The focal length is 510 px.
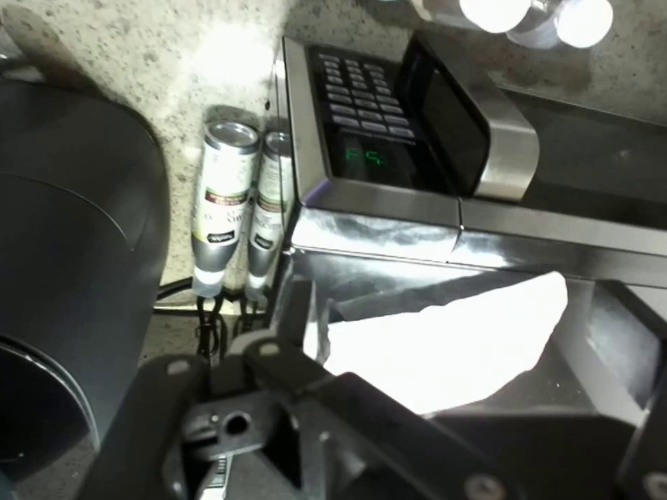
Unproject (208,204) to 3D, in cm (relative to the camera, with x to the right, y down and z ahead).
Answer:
(-12.6, -4.6, 52.3)

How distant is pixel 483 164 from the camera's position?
0.282m

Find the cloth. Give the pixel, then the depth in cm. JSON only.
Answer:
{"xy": [449, 340], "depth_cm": 33.0}

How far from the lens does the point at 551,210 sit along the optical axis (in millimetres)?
306

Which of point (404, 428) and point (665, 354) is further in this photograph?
point (665, 354)

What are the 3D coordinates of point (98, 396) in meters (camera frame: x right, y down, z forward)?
(-0.149, 0.093, 0.332)

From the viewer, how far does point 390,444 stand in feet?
0.261

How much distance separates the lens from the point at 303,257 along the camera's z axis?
271 millimetres

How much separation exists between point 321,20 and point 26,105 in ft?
0.844

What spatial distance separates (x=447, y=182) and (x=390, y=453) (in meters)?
0.238

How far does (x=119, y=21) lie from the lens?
0.451m

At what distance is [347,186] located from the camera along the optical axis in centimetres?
26.5

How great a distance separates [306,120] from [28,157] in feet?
0.699

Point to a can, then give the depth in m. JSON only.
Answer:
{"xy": [219, 201], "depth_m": 0.518}

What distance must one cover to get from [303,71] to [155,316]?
41.2cm

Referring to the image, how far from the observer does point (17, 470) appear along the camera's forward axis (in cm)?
34.2

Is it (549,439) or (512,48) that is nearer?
(549,439)

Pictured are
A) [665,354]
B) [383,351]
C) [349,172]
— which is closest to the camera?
[665,354]

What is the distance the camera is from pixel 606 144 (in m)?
0.456
